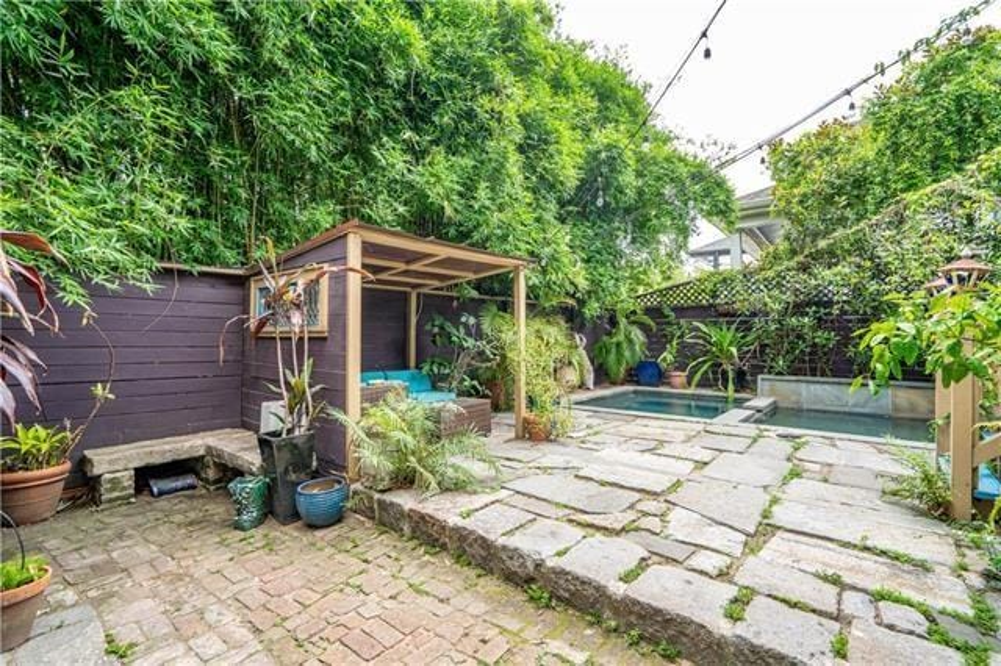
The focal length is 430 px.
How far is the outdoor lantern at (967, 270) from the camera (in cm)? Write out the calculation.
Endpoints: (947, 284), (983, 260)
Real size: about 27.8 cm
Apparent size = sqrt((983 - 947)^2 + (284 - 260)^2) = 43 px
Distance = focal length * real size / apparent size = 430 * 27.8 / 43 = 278.0 cm
